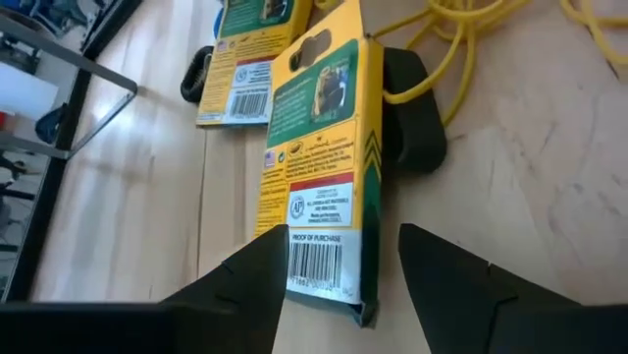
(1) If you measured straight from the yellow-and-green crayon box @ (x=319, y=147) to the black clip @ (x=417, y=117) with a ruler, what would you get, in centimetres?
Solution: 3.9 centimetres.
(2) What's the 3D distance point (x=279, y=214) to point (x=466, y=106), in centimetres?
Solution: 8.7 centimetres.
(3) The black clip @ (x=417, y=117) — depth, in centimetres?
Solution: 11.4 centimetres.
